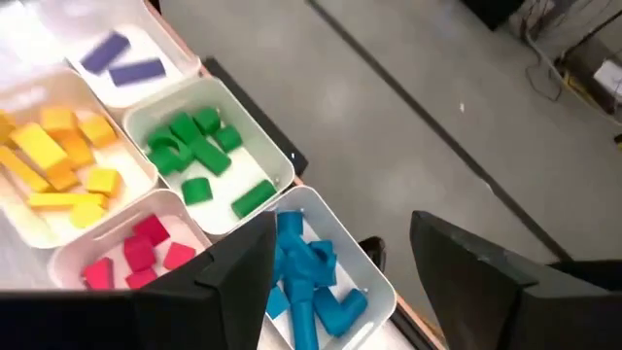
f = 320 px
To face the blue blocks at <306, 277> head-on, the arm should shift in its camera frame down.
In the gripper's forward direction, the gap from the tips to the blue blocks at <306, 277> measures 24.5 centimetres.
To be in line with the blue blocks at <306, 277>, the fingertips should slide 1.8 centimetres left.
